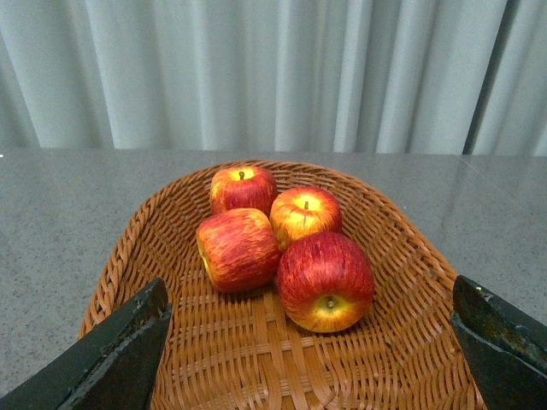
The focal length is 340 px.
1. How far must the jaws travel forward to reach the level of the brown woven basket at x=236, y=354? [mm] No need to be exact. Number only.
80
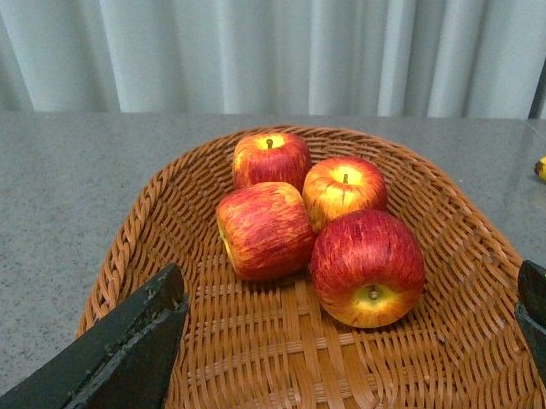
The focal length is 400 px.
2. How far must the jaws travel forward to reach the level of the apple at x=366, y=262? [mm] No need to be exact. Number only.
92
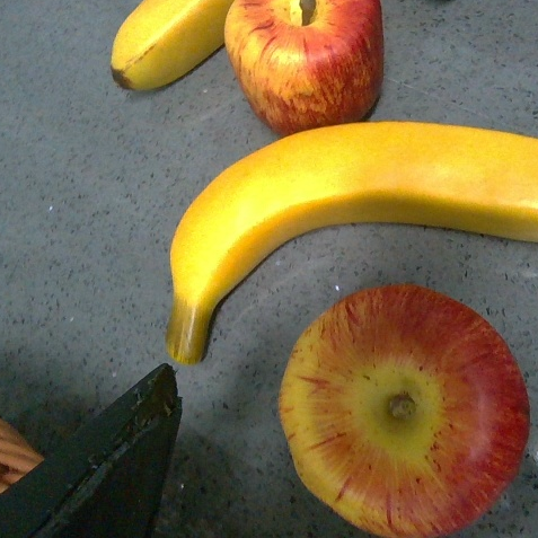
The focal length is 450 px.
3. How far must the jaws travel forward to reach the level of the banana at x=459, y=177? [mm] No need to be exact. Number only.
81
